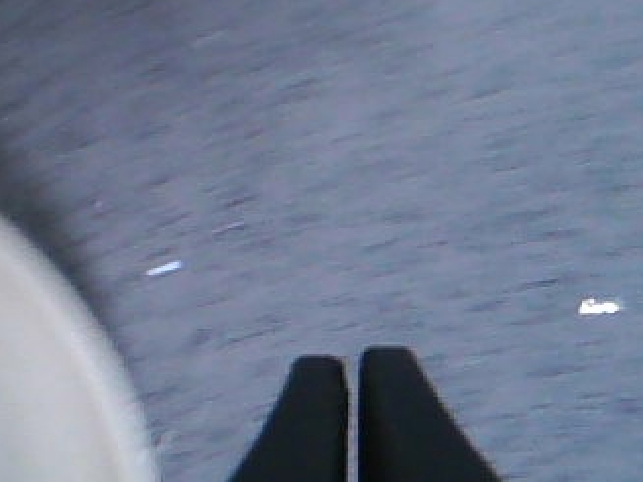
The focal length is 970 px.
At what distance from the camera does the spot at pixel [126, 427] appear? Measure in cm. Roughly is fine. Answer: Estimated at 20 cm.
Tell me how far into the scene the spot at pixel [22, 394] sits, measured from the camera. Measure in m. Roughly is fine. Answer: The spot at pixel [22, 394] sits about 0.20 m away.
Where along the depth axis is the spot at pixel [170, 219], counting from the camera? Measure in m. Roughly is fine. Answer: About 0.22 m from the camera.
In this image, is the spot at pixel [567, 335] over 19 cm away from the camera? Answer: Yes.
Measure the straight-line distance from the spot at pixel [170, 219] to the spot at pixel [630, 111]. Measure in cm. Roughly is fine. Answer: My estimate is 11 cm.
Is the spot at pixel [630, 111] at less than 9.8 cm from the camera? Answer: No.
